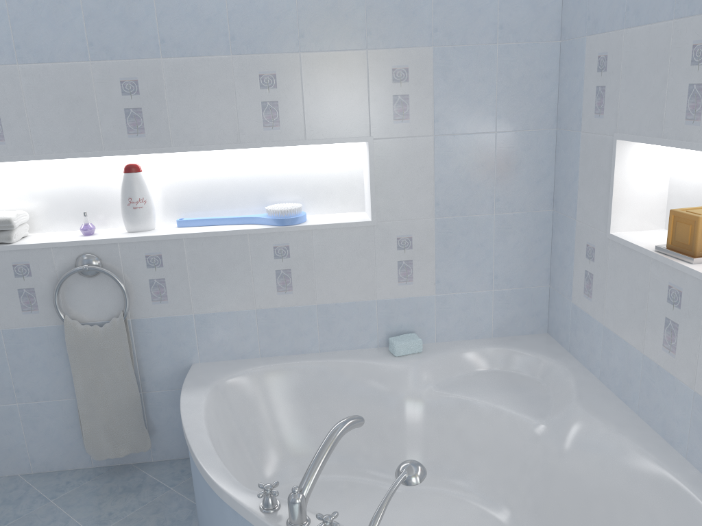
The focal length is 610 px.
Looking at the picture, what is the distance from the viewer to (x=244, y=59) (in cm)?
226

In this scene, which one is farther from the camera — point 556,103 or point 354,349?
point 354,349

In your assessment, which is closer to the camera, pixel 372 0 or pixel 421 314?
pixel 372 0

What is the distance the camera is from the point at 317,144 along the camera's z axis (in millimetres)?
2360

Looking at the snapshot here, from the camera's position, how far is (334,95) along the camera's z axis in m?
2.32

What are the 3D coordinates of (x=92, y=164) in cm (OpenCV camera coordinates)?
(-105, -40, 248)

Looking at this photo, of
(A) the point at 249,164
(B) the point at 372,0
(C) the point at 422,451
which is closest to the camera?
(B) the point at 372,0

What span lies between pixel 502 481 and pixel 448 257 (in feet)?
2.93

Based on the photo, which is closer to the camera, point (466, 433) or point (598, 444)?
point (598, 444)

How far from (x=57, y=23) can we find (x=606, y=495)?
2.42 metres

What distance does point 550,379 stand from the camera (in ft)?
7.87

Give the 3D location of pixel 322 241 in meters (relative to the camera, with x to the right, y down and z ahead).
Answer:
(-0.12, -0.09, 2.47)

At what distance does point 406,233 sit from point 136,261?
109 centimetres

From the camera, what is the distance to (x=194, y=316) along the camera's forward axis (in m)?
2.50

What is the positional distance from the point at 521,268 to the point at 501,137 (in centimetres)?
56

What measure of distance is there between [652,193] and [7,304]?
96.1 inches

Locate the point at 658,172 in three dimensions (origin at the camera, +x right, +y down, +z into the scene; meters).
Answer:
(1.03, -0.30, 2.04)

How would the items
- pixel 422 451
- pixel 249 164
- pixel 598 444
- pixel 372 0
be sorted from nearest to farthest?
pixel 598 444, pixel 372 0, pixel 422 451, pixel 249 164

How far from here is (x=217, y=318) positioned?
251 cm

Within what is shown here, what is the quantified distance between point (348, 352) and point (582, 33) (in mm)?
1524

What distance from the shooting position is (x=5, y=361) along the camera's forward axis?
2.47 m

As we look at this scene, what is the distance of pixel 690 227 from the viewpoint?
1.73 meters

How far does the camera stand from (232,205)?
2585 mm
